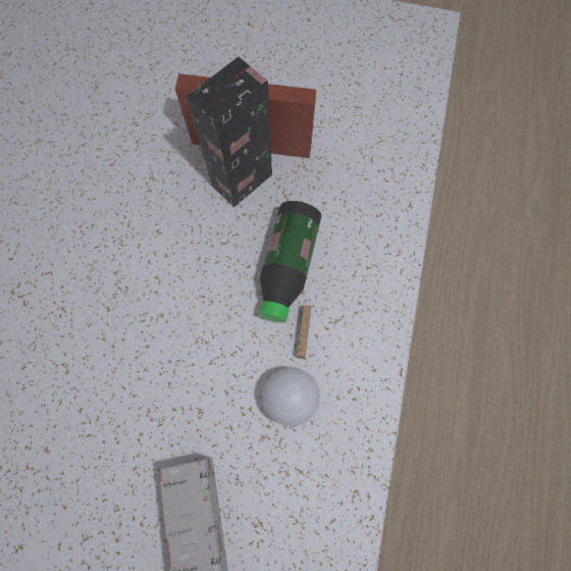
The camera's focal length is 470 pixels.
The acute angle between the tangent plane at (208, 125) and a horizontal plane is 90 deg.
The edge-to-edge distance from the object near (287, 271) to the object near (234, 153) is 4.6 centimeters.
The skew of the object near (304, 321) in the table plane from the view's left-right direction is 82 deg.
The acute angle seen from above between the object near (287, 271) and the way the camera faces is 14 deg.
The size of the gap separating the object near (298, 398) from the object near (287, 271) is 4.9 centimeters.
